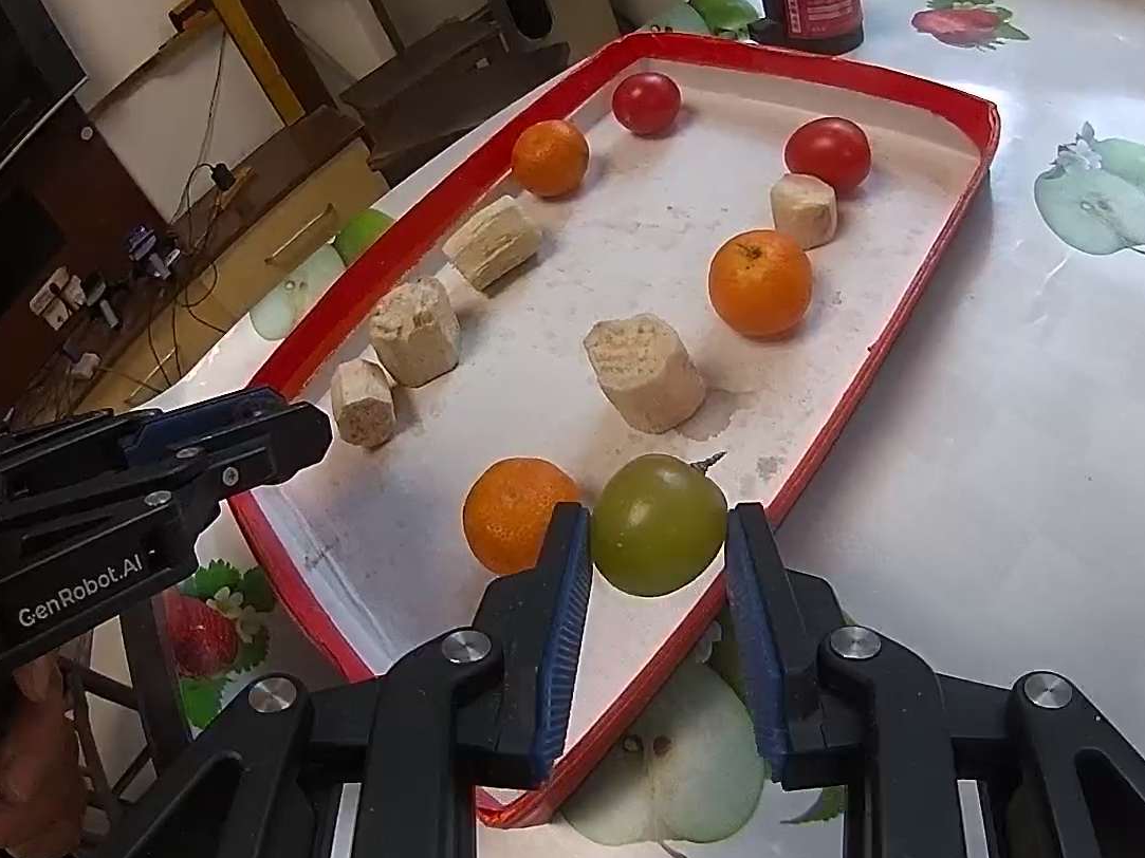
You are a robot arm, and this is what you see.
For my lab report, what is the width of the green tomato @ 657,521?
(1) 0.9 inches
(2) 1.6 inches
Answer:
(1) 0.9 inches
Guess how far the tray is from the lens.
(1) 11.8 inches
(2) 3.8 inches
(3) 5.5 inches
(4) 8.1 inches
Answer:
(4) 8.1 inches
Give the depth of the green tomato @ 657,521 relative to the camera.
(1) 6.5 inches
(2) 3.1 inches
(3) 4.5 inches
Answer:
(3) 4.5 inches
